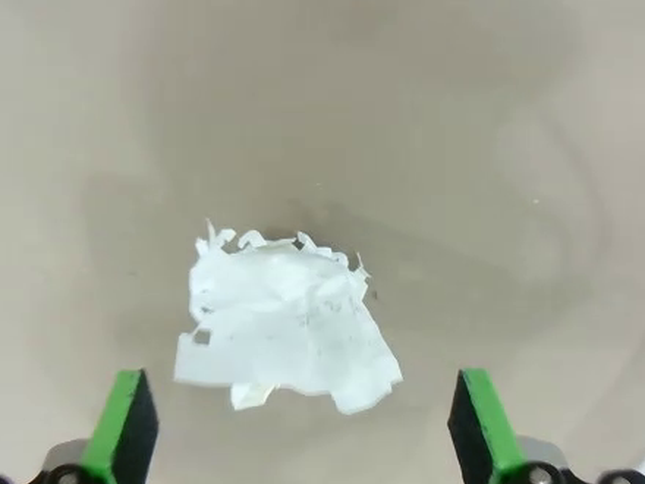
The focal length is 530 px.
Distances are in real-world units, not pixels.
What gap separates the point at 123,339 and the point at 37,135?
88 millimetres

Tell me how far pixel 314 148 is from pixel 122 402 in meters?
0.093

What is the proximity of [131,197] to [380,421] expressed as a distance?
0.468ft

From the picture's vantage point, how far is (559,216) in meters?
0.175

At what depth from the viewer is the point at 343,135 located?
162 mm

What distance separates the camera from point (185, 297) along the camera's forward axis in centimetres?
19.3

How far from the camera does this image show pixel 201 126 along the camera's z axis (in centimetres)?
16.0

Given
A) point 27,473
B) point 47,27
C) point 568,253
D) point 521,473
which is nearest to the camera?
point 521,473

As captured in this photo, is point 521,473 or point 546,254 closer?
point 521,473

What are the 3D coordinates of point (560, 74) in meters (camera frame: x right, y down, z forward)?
(0.074, -0.053, 0.150)

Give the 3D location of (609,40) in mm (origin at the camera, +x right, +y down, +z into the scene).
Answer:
(90, -65, 143)

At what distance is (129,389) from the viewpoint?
0.120 metres

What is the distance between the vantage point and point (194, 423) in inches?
9.04

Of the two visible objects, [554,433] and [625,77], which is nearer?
[625,77]

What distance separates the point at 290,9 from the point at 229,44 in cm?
2.1

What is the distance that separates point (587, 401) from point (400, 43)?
187 millimetres

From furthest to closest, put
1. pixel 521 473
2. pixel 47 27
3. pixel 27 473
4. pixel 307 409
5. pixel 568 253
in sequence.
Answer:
1. pixel 27 473
2. pixel 307 409
3. pixel 568 253
4. pixel 47 27
5. pixel 521 473

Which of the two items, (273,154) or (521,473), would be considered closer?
(521,473)

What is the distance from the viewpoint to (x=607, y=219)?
0.575ft

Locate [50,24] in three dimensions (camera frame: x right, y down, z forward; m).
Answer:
(-0.085, -0.068, 0.141)

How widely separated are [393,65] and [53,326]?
0.546 feet

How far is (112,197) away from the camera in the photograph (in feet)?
0.564

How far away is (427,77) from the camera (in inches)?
5.98
